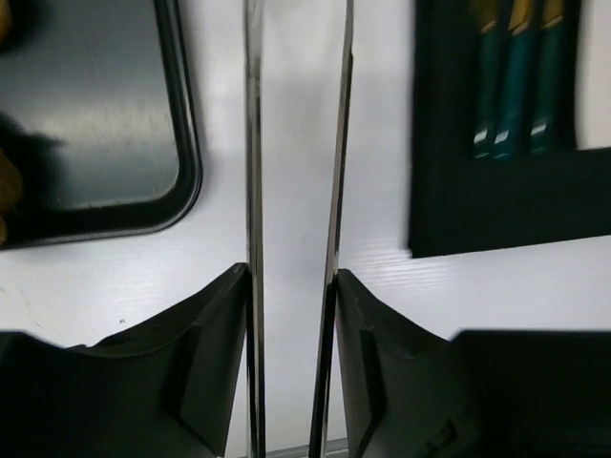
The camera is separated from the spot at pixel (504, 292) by 0.303 meters.
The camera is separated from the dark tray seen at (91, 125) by 0.217 meters.
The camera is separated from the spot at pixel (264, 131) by 0.235 meters.
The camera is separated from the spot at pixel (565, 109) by 0.249 meters.
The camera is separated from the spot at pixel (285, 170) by 0.245 meters.
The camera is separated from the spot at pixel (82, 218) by 0.224 meters.
